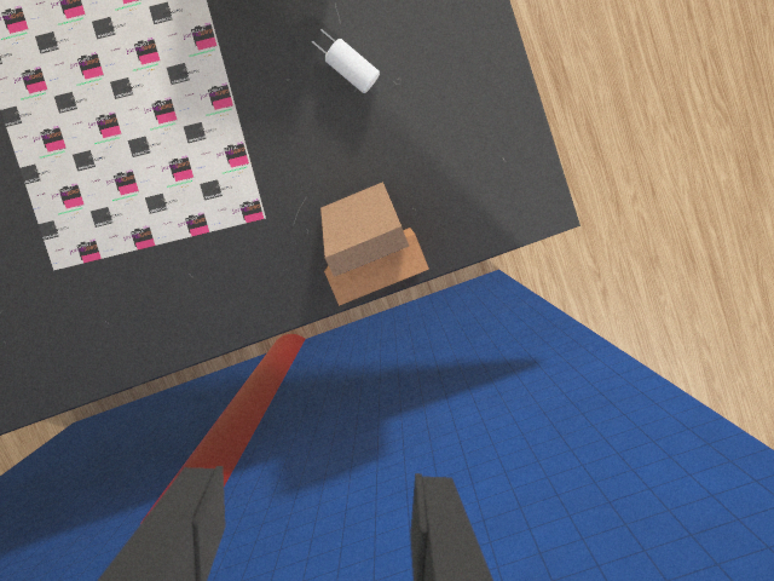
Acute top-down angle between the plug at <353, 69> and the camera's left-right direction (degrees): 39
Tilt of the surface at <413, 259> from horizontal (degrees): 0
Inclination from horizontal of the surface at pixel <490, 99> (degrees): 0
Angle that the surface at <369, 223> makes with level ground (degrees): 71
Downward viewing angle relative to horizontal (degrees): 81
